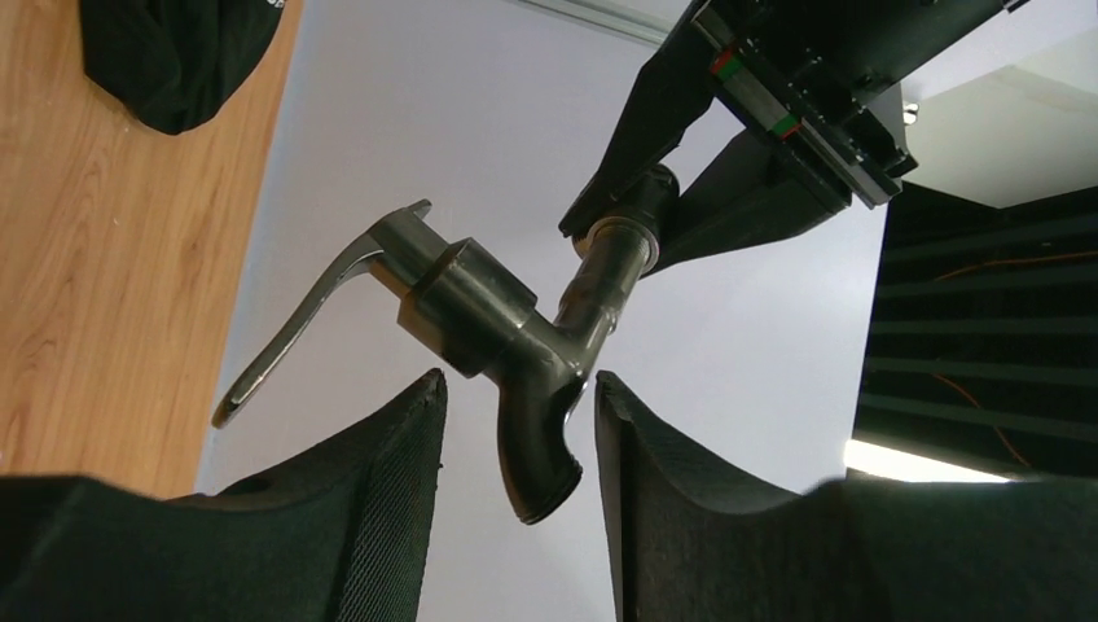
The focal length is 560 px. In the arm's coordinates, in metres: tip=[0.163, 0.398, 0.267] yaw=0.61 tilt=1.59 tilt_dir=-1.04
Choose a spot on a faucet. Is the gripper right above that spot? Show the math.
Faucet: at (470, 316)
Spot straight below the gripper: (470, 373)
Gap right in the image ≈ 0.019 m
Gap up in the image ≈ -0.005 m (measured parallel to the ground, though from here the point appears above the landing spot)
Image right, in the arm's axes = (cos(yaw), sin(yaw)) = (cos(0.61), sin(0.61)) = (0.820, 0.573)
Image up, in the arm's axes = (-sin(yaw), cos(yaw)) = (-0.573, 0.820)
Move = gap right · image right + gap up · image up = 0.019 · (0.820, 0.573) + (-0.005) · (-0.573, 0.820) = (0.018, 0.007) m
New position = tip + move = (0.163, 0.398) + (0.018, 0.007) = (0.181, 0.405) m
Length of the move = √(0.018² + 0.007²) = 0.019 m
Lined up (within 0.02 m)? 0.019 < 0.02, so yes
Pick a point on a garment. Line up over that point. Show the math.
Garment: at (172, 51)
Spot straight below the gripper: (470, 373)
Gap right in the image ≈ -0.119 m
Gap up in the image ≈ -0.261 m (measured parallel to the ground, though from here the point appears above the landing spot)
Image right, in the arm's axes = (cos(yaw), sin(yaw)) = (cos(0.61), sin(0.61)) = (0.820, 0.573)
Image up, in the arm's axes = (-sin(yaw), cos(yaw)) = (-0.573, 0.820)
Move = gap right · image right + gap up · image up = -0.119 · (0.820, 0.573) + (-0.261) · (-0.573, 0.820) = (0.052, -0.282) m
New position = tip + move = (0.163, 0.398) + (0.052, -0.282) = (0.215, 0.116) m
Length of the move = √(0.052² + (-0.282)²) = 0.287 m
Lined up before the move (within 0.02 m)? 0.287 ≥ 0.02, so no
